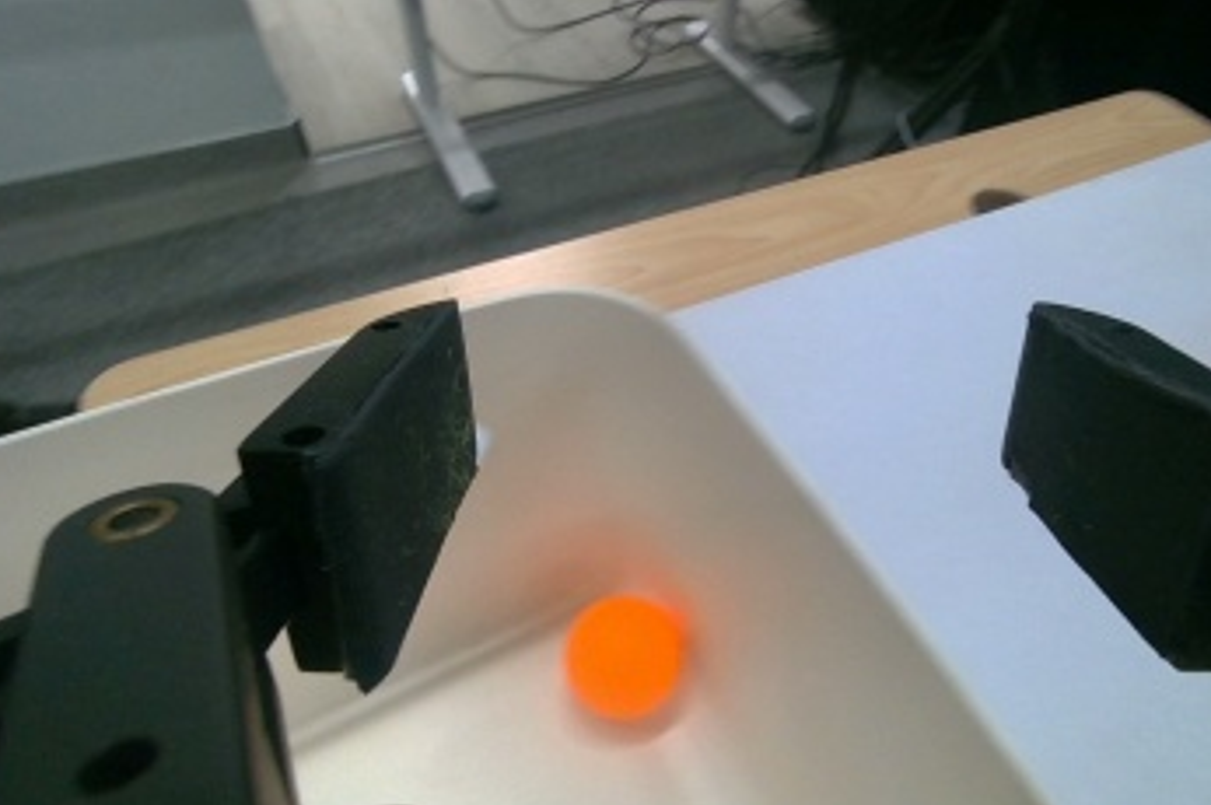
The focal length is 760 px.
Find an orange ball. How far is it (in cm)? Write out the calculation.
Position in the image: (628, 656)
Edge pixels: (624, 596), (624, 719)
Span in pixels = 719 − 596 = 123 px
Actual span ≈ 4.1 cm
Depth = focal length × actual span ÷ span in pixels = 760 × 4.1 ÷ 123 = 25.3 cm
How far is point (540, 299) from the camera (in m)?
0.195
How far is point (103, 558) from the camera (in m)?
0.063
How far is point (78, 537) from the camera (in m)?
0.066
